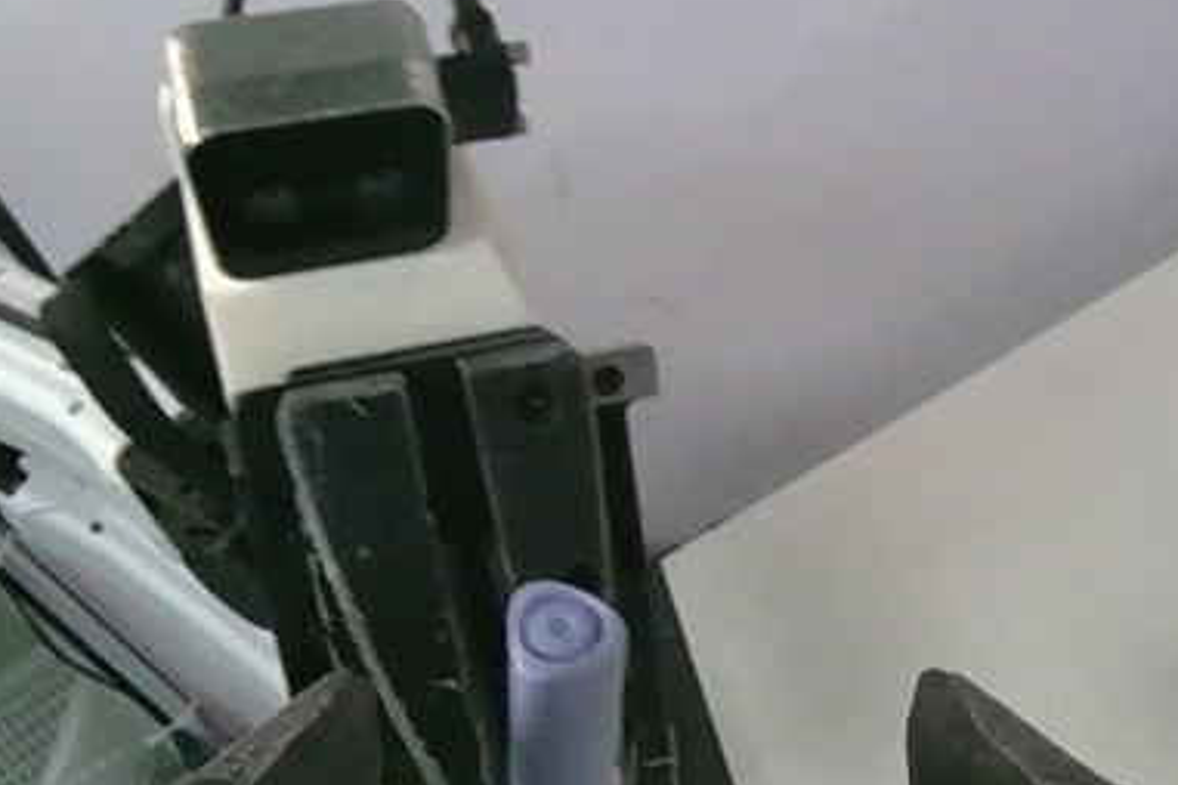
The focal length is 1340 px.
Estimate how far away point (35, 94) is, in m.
0.681
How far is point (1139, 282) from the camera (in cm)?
76.9
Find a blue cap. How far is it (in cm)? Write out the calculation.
Location: (564, 628)
Edges: (508, 698), (623, 698)
Span in the image = 623 - 508 = 115 px
Physical span ~ 1.2 cm
Depth = focal length * physical span / span in the image = 1340 * 1.2 / 115 = 14.0 cm
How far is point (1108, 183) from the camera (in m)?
0.796
